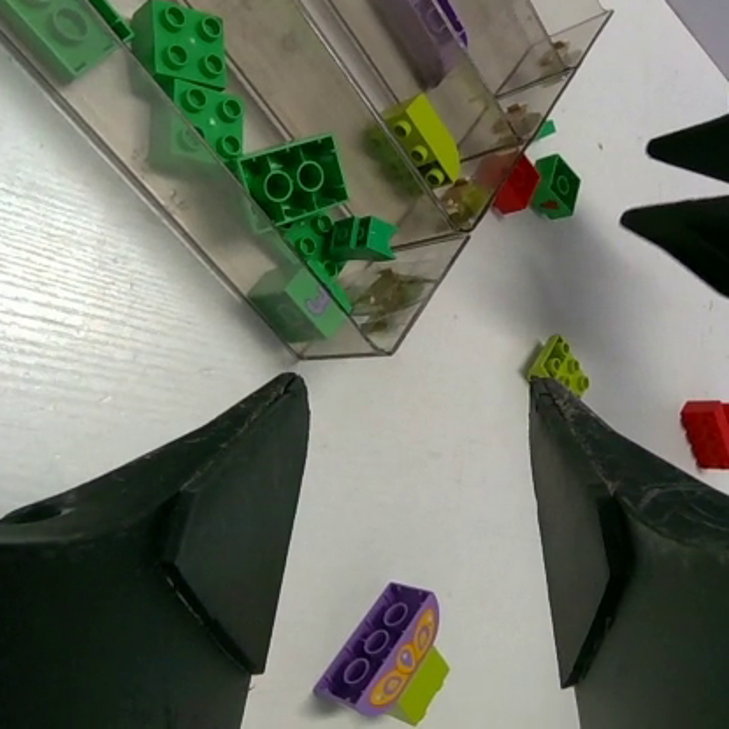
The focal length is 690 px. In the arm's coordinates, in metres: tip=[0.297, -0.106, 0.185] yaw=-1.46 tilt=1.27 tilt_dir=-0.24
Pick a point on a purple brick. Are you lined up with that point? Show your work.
Purple brick: pixel (390, 642)
Where the gripper would land, going straight down: (92, 422)
Error right in the image ≈ 0.138 m
Error up in the image ≈ -0.096 m
Image right, in the arm's axes = (cos(yaw), sin(yaw)) = (cos(-1.46), sin(-1.46)) = (0.111, -0.994)
Image up, in the arm's axes = (-sin(yaw), cos(yaw)) = (0.994, 0.111)
Move = error right * image right + error up * image up = 0.138 * (0.111, -0.994) + (-0.096) * (0.994, 0.111) = (-0.080, -0.148) m
Goal = tip + move = (0.297, -0.106) + (-0.080, -0.148) = (0.217, -0.254) m
Distance to move = sqrt((-0.080)^2 + (-0.148)^2) = 0.168 m
Lined up (within 0.02 m)? 0.168 >= 0.02, so no
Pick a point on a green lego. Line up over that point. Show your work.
Green lego: pixel (554, 201)
Where the gripper would land, going straight down: (92, 422)
Error right in the image ≈ 0.274 m
Error up in the image ≈ 0.165 m
Image right, in the arm's axes = (cos(yaw), sin(yaw)) = (cos(-1.46), sin(-1.46)) = (0.111, -0.994)
Image up, in the arm's axes = (-sin(yaw), cos(yaw)) = (0.994, 0.111)
Move = error right * image right + error up * image up = 0.274 * (0.111, -0.994) + 0.165 * (0.994, 0.111) = (0.194, -0.254) m
Goal = tip + move = (0.297, -0.106) + (0.194, -0.254) = (0.491, -0.360) m
Distance to move = sqrt(0.194^2 + (-0.254)^2) = 0.320 m
Lined up to begin with (within 0.02 m)? 0.320 >= 0.02, so no
